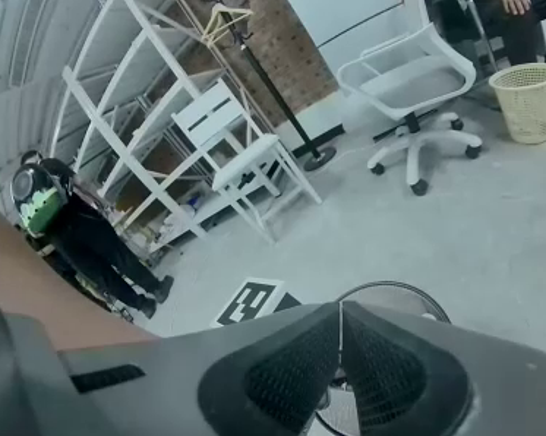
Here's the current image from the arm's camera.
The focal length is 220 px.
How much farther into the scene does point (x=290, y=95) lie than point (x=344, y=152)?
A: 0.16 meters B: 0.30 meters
B

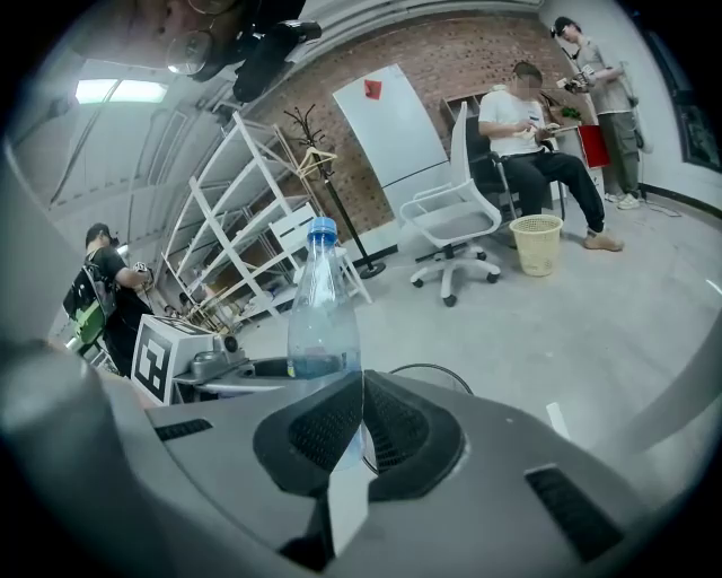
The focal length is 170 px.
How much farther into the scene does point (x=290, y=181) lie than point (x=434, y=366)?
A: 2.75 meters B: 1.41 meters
B

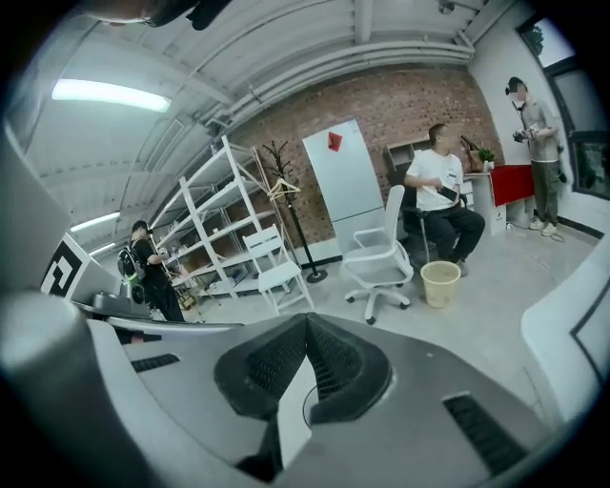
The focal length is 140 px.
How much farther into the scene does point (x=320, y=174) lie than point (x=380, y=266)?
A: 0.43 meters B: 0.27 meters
A

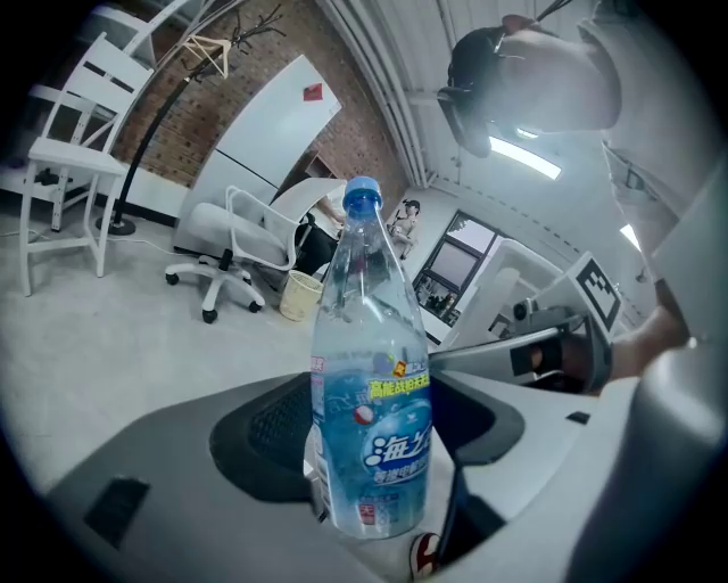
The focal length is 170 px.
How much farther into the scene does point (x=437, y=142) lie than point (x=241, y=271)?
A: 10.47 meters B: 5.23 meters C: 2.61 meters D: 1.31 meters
D

